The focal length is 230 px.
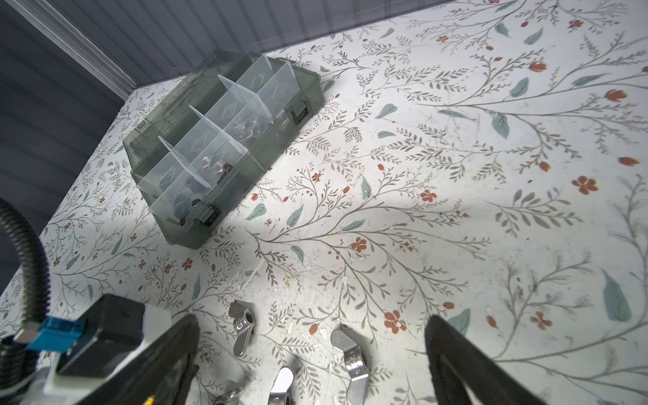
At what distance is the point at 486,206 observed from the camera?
0.740 feet

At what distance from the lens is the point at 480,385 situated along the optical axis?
6.8cm

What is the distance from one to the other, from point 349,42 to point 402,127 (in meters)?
0.220

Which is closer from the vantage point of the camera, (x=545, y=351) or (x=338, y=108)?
(x=545, y=351)

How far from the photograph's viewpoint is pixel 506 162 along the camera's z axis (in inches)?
9.32

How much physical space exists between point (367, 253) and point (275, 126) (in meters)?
0.197

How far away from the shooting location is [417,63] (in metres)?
0.337

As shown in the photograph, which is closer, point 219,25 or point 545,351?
point 545,351

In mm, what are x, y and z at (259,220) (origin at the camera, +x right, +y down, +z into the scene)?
(-72, 30, 314)

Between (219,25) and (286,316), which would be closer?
(286,316)

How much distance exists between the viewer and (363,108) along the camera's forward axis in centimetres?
33.6

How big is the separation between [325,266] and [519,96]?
0.290m

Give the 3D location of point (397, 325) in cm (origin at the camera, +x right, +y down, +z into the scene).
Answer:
(7.9, 11.1, 20.9)

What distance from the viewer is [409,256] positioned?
230 millimetres

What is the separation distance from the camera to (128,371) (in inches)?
2.53

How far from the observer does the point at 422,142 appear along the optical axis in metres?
0.280

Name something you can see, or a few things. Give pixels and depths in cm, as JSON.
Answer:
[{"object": "organiser box", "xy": [245, 182], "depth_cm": 32.4}, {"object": "nuts", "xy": [350, 353], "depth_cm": 20.0}]

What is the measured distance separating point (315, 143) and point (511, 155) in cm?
23.2
